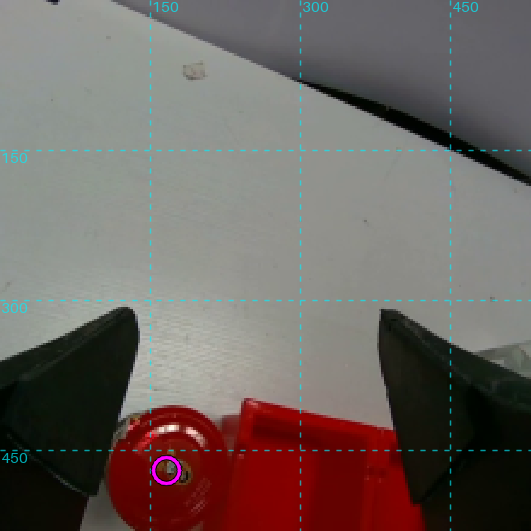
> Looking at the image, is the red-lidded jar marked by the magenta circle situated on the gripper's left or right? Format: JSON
{"value": "left"}
